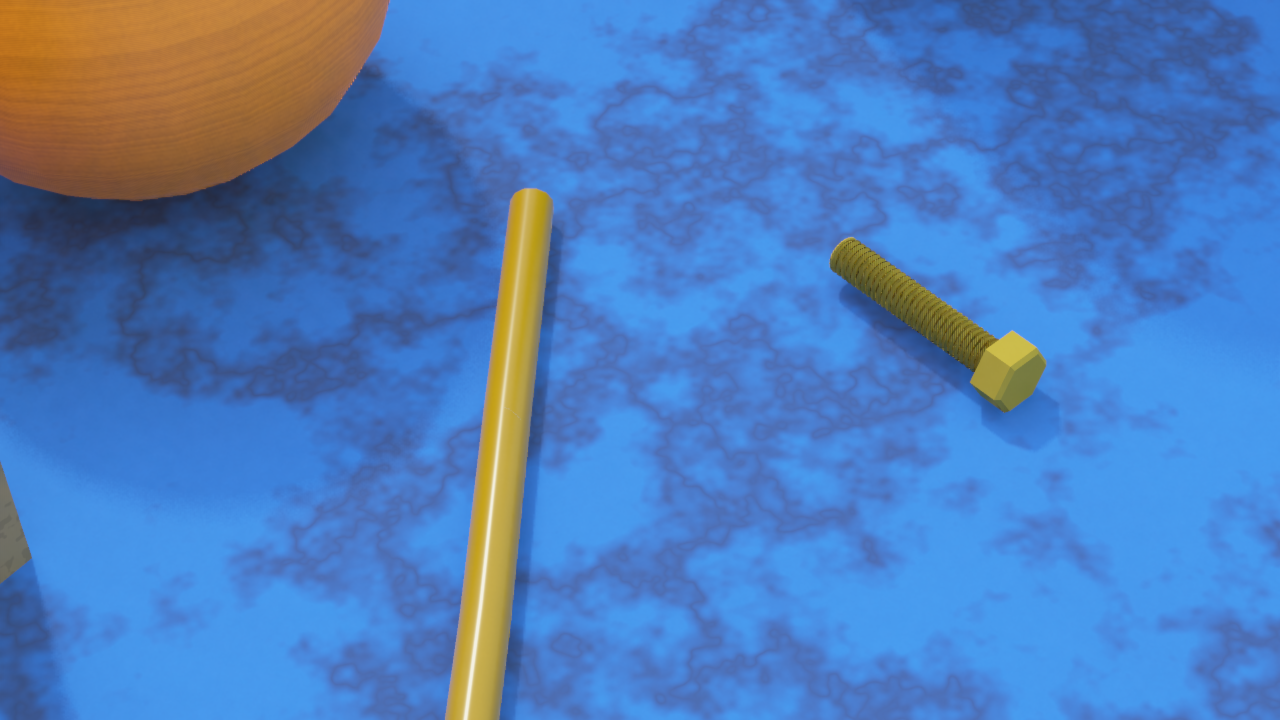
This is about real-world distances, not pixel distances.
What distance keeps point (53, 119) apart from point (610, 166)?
0.087m

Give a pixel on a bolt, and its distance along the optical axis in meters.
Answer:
(944, 326), 0.336 meters

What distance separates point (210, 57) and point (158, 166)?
0.069 ft

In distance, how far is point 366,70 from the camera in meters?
0.388

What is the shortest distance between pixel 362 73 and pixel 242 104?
0.188 feet

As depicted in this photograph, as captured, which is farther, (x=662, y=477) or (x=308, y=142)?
(x=308, y=142)

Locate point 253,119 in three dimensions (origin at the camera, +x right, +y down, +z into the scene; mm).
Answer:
(-54, -34, 337)

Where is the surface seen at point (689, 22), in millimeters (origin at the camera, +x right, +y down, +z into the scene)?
(8, -56, 395)

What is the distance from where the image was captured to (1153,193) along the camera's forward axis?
364mm

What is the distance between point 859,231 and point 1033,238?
0.085 feet

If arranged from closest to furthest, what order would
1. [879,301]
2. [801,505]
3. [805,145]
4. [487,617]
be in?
[487,617] < [801,505] < [879,301] < [805,145]

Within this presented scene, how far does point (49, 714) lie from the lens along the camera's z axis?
0.990 feet

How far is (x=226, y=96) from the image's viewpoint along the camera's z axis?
0.330 m

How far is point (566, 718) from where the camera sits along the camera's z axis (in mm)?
299

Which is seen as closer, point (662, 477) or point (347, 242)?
point (662, 477)

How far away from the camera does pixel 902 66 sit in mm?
386

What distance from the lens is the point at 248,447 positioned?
1.089ft

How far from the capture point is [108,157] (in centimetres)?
33.4
